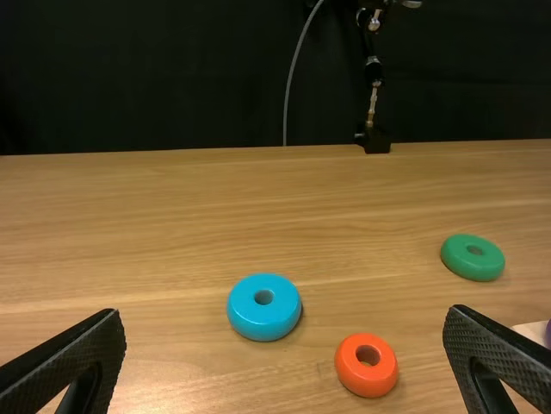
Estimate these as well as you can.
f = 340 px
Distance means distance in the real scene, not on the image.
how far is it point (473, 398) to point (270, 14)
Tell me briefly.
Roughly 65.2 centimetres in a straight line.
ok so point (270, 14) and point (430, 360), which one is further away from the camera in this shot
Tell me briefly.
Point (270, 14) is farther.
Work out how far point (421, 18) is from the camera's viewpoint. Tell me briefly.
It's roughly 64.9 centimetres from the lens.
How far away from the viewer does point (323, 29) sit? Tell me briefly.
62.0 centimetres, roughly.
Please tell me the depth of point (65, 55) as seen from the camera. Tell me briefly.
Point (65, 55) sits about 58.0 centimetres away.
